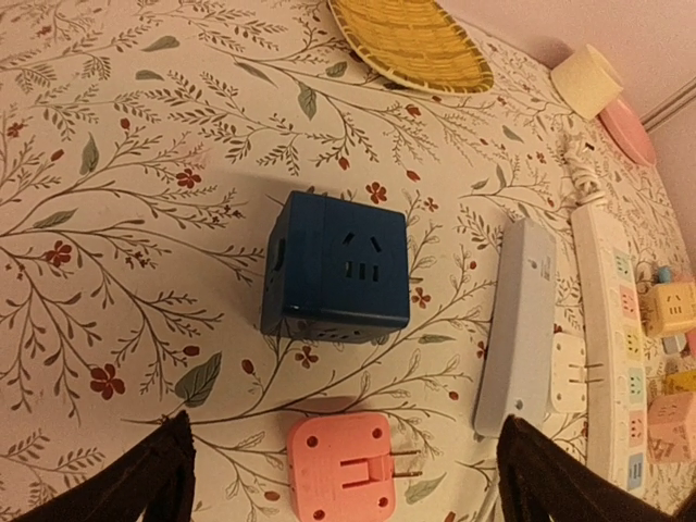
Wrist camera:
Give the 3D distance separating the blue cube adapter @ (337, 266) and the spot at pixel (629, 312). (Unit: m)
0.320 m
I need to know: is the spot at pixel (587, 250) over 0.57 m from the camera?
no
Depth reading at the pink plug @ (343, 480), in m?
0.166 m
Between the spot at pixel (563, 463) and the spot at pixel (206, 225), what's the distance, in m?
0.201 m
